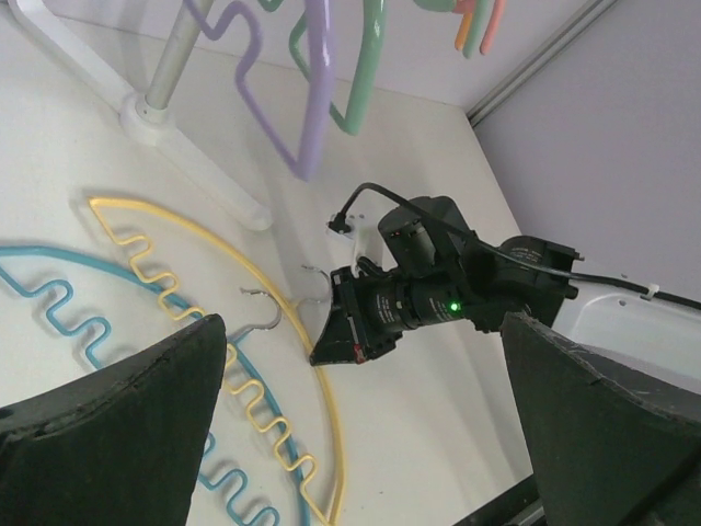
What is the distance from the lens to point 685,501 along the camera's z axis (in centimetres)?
6.3

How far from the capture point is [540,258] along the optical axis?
1.290 feet

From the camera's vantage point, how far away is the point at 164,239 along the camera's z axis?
52.3cm

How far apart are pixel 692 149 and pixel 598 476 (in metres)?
0.863

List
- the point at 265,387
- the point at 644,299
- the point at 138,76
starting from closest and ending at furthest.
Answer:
the point at 644,299 < the point at 265,387 < the point at 138,76

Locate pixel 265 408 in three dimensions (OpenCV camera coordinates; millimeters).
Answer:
(-89, 153, 499)

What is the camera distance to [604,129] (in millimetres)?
850

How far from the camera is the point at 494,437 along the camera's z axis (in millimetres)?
657

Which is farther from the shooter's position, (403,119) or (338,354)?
(403,119)

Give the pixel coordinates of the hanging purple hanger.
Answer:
(312,100)

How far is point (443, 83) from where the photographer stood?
3.042 feet

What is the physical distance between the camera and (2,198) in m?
0.454

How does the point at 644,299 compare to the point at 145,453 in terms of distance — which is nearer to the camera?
the point at 145,453

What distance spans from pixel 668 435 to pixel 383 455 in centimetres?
52.6

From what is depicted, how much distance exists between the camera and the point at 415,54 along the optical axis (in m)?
0.829

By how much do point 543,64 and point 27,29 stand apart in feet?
2.799

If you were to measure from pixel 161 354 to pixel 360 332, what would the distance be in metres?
0.372

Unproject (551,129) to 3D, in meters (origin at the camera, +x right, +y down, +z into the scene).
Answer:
(0.406, -0.269, 0.931)
